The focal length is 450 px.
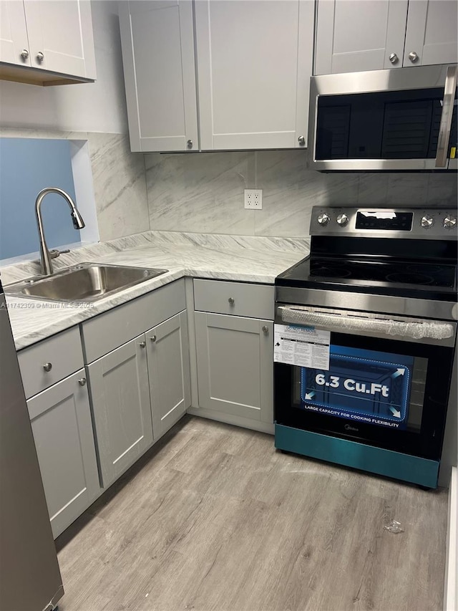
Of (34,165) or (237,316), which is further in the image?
(34,165)

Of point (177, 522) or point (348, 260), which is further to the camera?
point (348, 260)

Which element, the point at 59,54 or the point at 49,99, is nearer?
the point at 59,54

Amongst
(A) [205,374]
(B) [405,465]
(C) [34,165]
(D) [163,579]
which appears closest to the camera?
(D) [163,579]

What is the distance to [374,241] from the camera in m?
2.20

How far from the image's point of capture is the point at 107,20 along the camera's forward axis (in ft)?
7.90

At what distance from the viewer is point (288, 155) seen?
244cm

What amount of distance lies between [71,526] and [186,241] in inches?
66.6

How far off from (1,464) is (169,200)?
78.4 inches

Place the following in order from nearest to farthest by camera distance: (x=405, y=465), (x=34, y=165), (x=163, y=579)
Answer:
(x=163, y=579), (x=405, y=465), (x=34, y=165)

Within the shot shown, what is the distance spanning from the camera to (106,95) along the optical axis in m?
2.49

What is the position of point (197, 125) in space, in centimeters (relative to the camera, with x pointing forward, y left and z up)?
(230, 16, 92)

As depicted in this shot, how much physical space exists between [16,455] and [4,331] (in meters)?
0.35

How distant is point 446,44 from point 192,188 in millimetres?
1493

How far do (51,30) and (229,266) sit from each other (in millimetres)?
1220

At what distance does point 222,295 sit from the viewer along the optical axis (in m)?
2.20

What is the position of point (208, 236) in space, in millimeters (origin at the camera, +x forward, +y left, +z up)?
(2762, 125, 421)

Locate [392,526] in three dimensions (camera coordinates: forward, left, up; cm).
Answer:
(179, -65, -88)

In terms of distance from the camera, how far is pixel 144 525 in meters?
1.83

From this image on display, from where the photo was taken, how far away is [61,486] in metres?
1.63

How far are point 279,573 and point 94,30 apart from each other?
2.65 meters

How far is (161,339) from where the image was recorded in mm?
2148

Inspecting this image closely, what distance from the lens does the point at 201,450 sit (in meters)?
2.29
